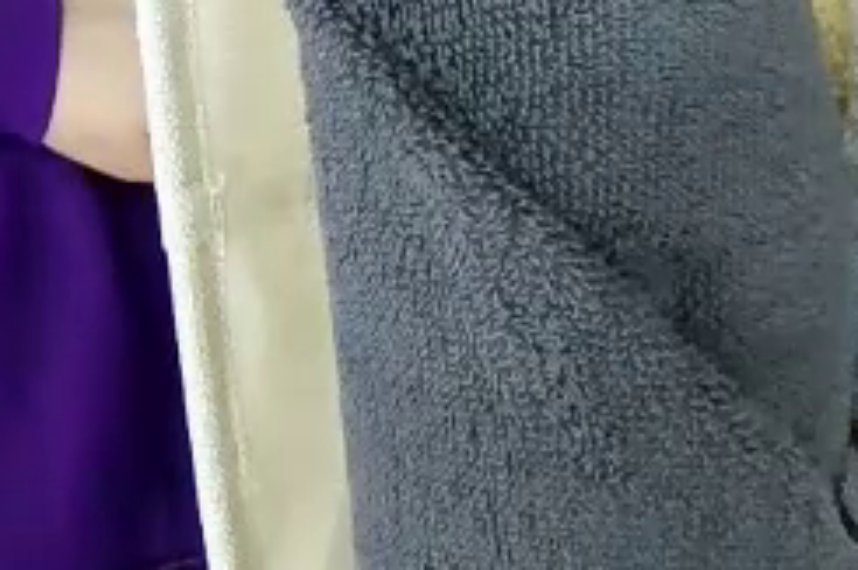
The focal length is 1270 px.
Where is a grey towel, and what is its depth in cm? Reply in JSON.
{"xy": [583, 183], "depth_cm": 16.9}
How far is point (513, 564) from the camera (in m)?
0.177
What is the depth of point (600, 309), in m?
0.166
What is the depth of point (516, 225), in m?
0.167
